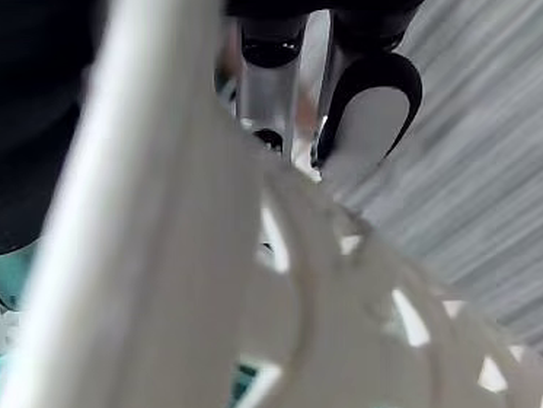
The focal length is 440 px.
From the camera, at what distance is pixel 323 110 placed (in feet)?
0.40

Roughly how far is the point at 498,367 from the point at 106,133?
0.08 meters

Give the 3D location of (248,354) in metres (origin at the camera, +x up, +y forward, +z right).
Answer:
(-0.014, 0.041, -0.002)

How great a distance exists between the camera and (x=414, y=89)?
134mm

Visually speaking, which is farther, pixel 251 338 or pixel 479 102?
pixel 479 102

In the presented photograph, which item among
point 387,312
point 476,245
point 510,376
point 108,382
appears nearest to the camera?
point 108,382

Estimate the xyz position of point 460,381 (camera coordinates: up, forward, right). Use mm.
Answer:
(-27, 69, 28)

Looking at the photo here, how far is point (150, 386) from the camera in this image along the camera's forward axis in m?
0.03

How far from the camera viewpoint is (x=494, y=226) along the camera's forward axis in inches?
30.76

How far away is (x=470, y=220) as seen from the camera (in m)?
0.82

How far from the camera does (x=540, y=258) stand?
0.70 m

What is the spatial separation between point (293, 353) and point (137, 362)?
0.02 m

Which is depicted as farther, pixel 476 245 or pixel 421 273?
pixel 476 245

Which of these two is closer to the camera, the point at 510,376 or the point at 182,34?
the point at 182,34

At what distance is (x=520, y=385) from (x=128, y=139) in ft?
0.30

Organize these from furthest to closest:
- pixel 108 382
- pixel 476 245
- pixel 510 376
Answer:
pixel 476 245 > pixel 510 376 > pixel 108 382

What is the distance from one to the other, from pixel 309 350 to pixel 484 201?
2.779 feet

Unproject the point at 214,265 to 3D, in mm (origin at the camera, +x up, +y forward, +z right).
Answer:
(-6, 40, -5)

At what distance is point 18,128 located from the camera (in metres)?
0.05

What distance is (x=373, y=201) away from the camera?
3.468 feet

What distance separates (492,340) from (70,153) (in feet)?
0.27

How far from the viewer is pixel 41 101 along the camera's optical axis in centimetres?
4.8

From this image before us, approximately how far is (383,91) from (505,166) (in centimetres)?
78.4
